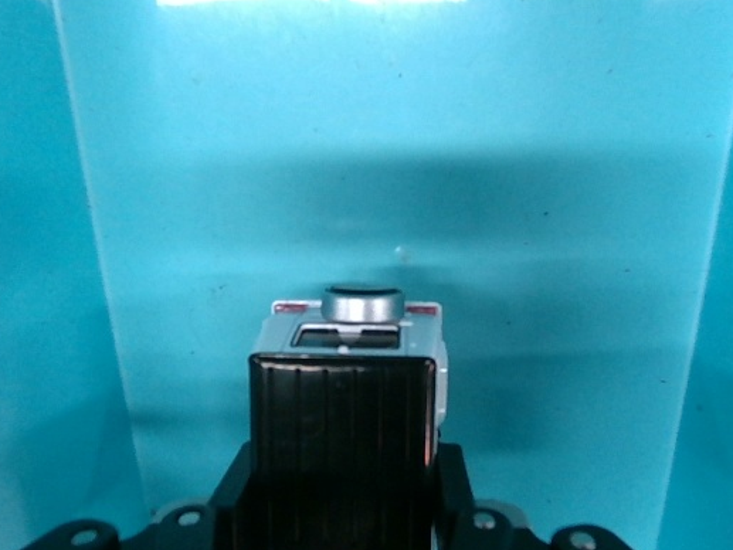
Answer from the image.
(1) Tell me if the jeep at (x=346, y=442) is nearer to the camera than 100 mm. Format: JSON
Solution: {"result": false}
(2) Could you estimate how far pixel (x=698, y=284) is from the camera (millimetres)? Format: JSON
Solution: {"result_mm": 194}
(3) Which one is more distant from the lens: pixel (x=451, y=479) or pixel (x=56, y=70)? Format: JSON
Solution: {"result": "pixel (x=56, y=70)"}
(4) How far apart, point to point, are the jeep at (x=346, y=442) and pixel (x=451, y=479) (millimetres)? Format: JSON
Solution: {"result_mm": 28}
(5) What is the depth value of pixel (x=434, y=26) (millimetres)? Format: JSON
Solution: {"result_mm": 173}
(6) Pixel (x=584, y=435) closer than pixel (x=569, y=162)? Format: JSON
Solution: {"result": false}
